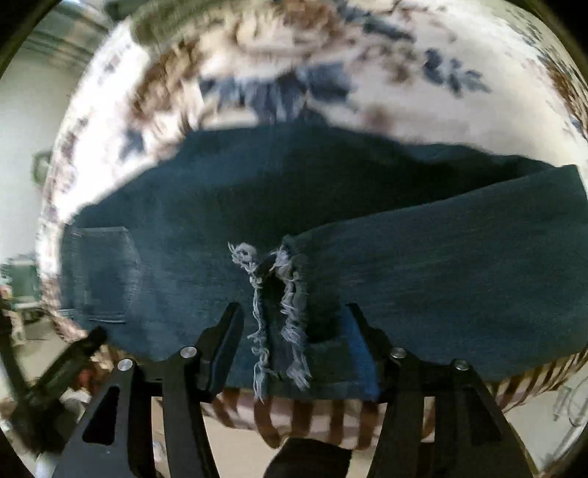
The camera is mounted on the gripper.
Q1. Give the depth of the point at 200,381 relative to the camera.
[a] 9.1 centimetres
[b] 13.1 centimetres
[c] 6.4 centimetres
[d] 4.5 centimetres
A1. c

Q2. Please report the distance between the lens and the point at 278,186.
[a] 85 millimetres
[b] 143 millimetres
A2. b

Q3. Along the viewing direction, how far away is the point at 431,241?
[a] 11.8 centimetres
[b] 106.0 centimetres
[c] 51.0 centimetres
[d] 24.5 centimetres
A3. a

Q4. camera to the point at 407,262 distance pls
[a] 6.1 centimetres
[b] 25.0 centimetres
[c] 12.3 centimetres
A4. c

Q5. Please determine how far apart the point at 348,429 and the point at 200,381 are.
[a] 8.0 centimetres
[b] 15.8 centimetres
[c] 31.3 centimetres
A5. b

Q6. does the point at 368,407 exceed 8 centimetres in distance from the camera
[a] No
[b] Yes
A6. b

